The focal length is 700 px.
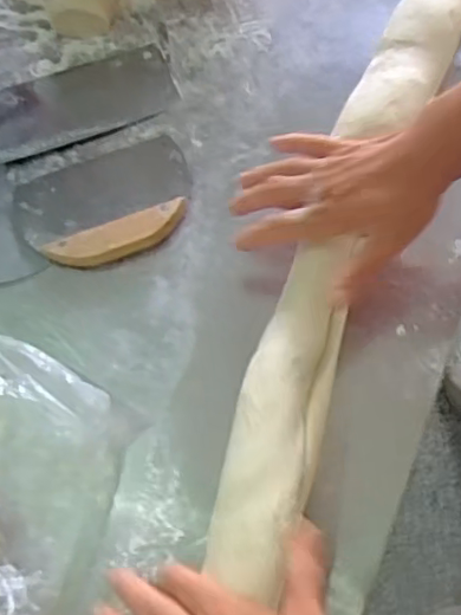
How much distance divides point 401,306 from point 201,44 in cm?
33.3

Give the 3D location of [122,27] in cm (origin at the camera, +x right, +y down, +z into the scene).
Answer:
(-10.6, -27.7, 71.2)

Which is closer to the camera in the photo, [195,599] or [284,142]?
[195,599]

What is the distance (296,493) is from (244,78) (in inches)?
15.72

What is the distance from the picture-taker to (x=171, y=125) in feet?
2.166

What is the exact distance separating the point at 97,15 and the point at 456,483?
38.49 inches

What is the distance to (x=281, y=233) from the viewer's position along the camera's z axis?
532 mm

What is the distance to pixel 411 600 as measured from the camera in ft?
3.783

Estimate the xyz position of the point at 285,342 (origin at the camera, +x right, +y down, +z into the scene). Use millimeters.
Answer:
(41, 26, 510)

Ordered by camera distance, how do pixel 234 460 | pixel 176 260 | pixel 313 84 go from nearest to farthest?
pixel 234 460 → pixel 176 260 → pixel 313 84

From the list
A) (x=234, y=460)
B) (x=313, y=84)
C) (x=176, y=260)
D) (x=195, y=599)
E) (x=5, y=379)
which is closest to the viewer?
(x=195, y=599)

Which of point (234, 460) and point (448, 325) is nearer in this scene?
point (234, 460)

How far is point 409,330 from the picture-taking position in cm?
56.0

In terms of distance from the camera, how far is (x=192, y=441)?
54.3 centimetres

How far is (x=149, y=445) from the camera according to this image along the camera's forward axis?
0.548m

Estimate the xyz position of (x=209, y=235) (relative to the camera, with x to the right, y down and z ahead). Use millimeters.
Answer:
(-17, -61, 609)

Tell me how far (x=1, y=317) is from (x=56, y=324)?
5.0cm

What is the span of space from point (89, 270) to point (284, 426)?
0.230m

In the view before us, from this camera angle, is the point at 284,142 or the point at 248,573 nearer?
the point at 248,573

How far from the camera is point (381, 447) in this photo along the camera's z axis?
1.767ft

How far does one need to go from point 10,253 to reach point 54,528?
0.238 meters

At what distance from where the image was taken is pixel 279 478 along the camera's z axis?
472 mm

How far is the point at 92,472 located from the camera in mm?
542
